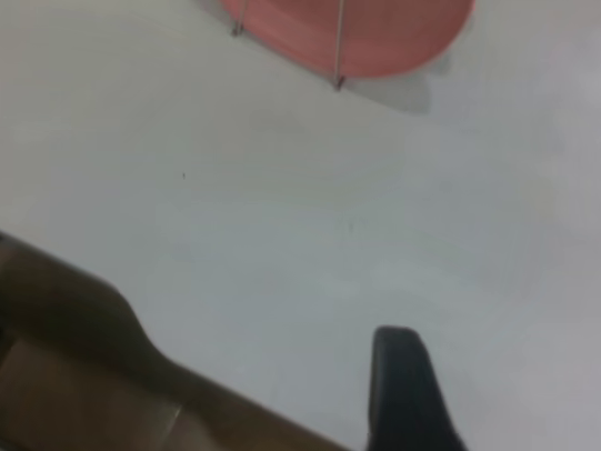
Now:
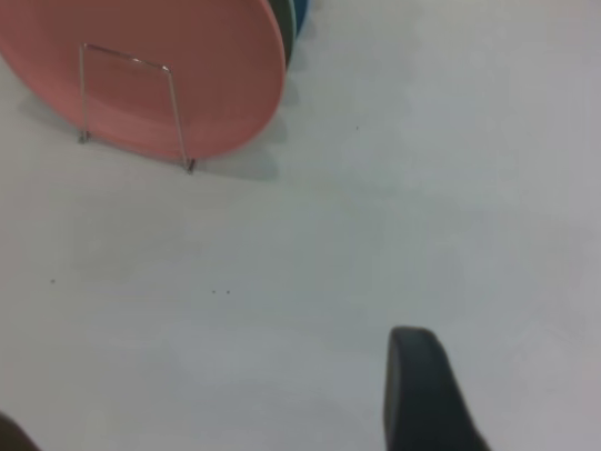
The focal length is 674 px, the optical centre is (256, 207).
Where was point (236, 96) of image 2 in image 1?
[408, 20]
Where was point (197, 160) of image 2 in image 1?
[347, 78]
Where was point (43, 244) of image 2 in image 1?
[179, 134]
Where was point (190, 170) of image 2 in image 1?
[338, 87]
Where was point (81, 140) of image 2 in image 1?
[234, 32]
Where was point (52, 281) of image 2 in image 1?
[181, 172]
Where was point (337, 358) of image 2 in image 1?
[444, 319]
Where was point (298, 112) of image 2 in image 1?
[468, 46]
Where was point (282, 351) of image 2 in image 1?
[390, 298]
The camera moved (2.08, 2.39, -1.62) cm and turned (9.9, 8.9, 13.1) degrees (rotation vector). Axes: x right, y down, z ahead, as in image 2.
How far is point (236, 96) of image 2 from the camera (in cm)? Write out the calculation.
Same point in image 1: (408, 20)
Lens distortion: small
Corrected for the turn = (408, 20) rotated by (-9.9, -8.9, -13.1) degrees = (267, 126)
Parallax in x = 267 - 236 = 31 px
Pixels from centre = 267 - 256 = 11 px
Depth = (focal length · move right - pixels from centre · move ahead) / parallax = (674 · 2.08 - 11 · (-1.62)) / 31 = (1401.92 - (-17.82)) / 31 = 1419.74 / 31 = 45.8 cm
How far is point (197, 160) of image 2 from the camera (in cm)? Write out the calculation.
Same point in image 1: (347, 78)
Lens distortion: small
Corrected for the turn = (347, 78) rotated by (-9.9, -8.9, -13.1) degrees = (224, 191)
Parallax in y = 191 - 160 = 31 px
Pixels from centre = 191 - 207 = -16 px
Depth = (focal length · move down - pixels from centre · move ahead) / parallax = (674 · 2.39 - (-16) · (-1.62)) / 31 = (1610.86 - 25.92) / 31 = 1584.94 / 31 = 51.1 cm
